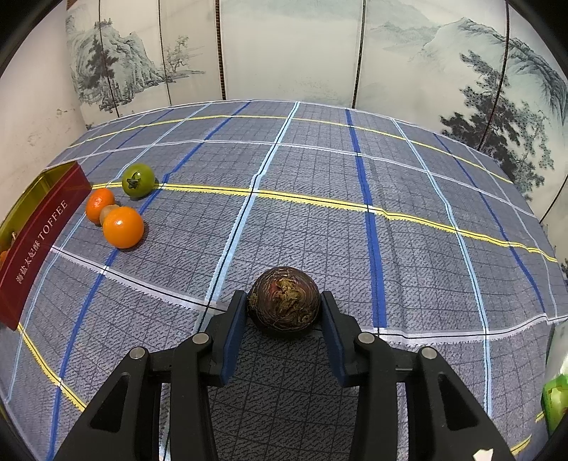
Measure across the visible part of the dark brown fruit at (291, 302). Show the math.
Actual size ≈ 3.8 cm
Endpoints: (247, 302), (320, 302)
Size in the image = 320 − 247 = 73 px
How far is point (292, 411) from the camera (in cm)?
8.6
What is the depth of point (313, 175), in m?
0.211
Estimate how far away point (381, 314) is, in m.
0.120
